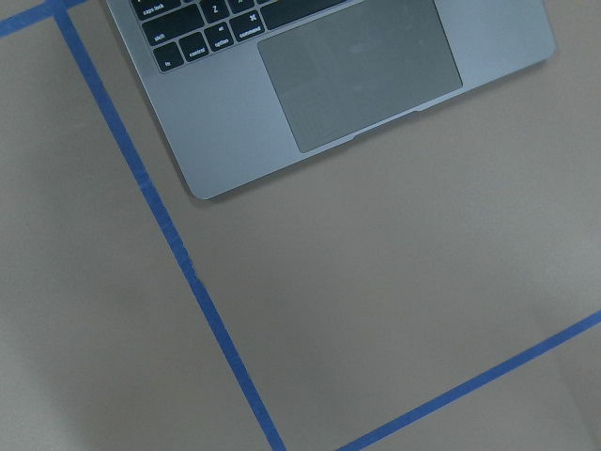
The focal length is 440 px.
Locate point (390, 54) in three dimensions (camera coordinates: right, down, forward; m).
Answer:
(0.067, -0.130, 0.327)

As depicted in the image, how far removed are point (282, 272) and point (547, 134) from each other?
24.3 centimetres

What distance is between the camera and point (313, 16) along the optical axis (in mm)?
317

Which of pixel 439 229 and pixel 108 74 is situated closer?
pixel 108 74

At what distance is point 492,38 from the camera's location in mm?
336

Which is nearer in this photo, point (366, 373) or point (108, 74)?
point (108, 74)

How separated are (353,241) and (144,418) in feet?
0.69

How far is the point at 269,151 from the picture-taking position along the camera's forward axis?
32.3 cm

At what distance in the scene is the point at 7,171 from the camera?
30.6 centimetres

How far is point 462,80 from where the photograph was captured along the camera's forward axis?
1.104 feet

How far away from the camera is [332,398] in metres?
0.35

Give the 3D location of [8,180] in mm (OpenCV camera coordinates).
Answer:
(-206, -33, 307)

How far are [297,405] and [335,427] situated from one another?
37 millimetres

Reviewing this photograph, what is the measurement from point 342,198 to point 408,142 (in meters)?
0.07

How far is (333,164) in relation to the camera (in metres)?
0.33

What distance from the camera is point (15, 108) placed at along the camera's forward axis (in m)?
0.30

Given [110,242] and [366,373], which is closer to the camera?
[110,242]

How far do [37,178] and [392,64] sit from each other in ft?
0.89

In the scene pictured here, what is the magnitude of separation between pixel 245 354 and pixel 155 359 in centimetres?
6.8

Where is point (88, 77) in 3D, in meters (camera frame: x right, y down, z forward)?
(-0.149, -0.106, 0.307)

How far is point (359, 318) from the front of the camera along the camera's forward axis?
1.140 feet
